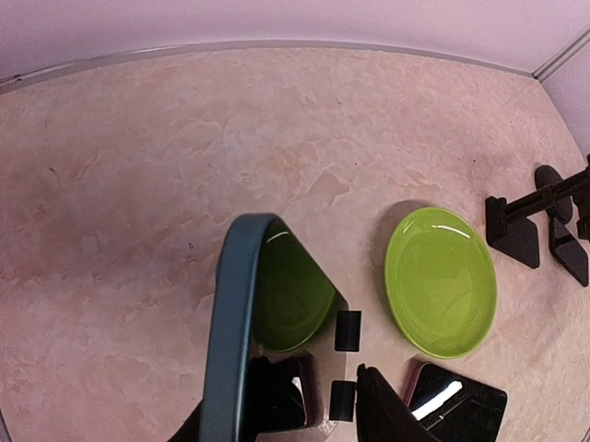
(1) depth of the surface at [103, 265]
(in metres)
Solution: Approximately 0.217 metres.
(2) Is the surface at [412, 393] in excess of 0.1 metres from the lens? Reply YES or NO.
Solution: YES.
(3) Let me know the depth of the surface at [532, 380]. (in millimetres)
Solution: It's roughly 302 millimetres from the lens.
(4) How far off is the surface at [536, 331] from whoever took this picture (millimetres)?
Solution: 329 millimetres or so.
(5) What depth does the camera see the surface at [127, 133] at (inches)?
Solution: It's about 10.2 inches away.
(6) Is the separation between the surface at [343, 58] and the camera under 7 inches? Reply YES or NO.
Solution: NO.
